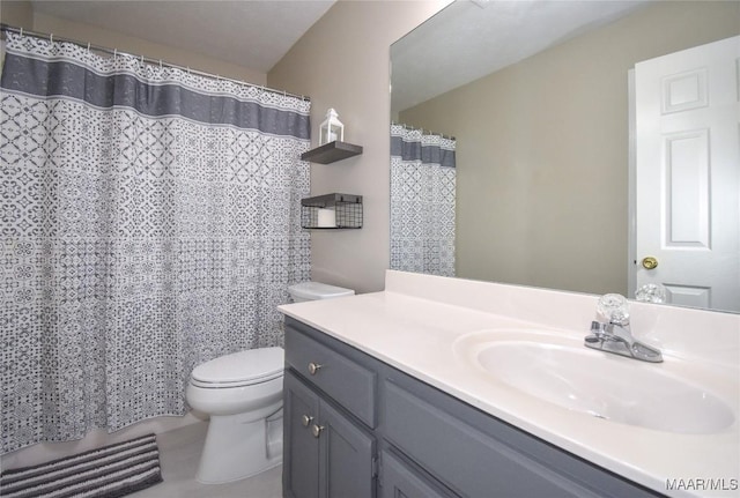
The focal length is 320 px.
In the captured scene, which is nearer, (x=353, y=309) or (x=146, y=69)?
(x=353, y=309)

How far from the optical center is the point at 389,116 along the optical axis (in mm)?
1541

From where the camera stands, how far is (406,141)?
4.84ft

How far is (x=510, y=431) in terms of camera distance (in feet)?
1.66

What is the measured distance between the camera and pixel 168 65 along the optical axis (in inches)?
67.8

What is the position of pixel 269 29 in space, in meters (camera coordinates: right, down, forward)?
(-0.67, -1.46, 2.15)

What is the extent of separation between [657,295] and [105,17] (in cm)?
308

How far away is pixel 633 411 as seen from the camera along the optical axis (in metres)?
0.66

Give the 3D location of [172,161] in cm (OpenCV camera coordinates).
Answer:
(-105, -47, 171)

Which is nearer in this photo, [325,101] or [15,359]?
[15,359]

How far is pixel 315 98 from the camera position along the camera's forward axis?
2.12 m

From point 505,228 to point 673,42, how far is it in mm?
602

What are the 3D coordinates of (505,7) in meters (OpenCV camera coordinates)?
(0.47, -0.83, 1.11)

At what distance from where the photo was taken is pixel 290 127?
208cm

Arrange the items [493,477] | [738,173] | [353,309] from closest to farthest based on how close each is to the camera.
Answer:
[493,477]
[738,173]
[353,309]

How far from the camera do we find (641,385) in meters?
0.67

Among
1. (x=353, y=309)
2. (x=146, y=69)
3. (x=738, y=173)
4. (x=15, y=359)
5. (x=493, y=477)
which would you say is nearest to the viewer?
(x=493, y=477)

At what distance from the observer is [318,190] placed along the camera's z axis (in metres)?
2.10

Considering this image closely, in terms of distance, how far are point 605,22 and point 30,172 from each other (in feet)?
7.32

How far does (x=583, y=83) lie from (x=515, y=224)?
1.44 feet

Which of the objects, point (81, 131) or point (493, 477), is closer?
point (493, 477)

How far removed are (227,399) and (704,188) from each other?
1689 mm

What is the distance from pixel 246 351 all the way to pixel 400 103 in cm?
146
